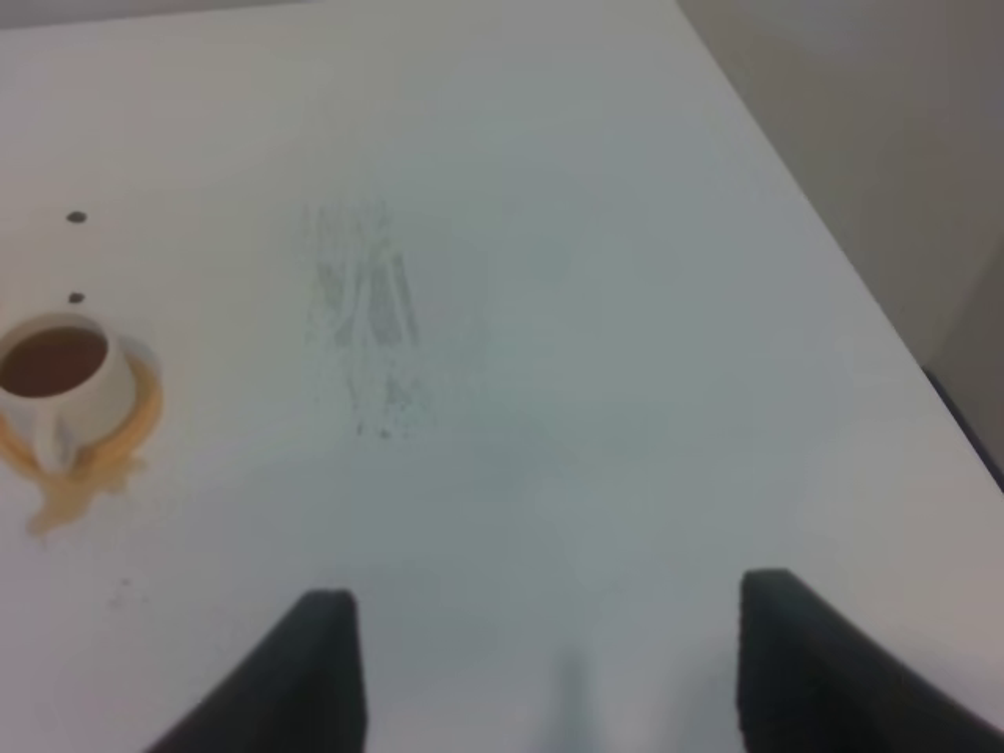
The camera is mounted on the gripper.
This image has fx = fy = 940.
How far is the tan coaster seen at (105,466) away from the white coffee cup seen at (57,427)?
3.3 cm
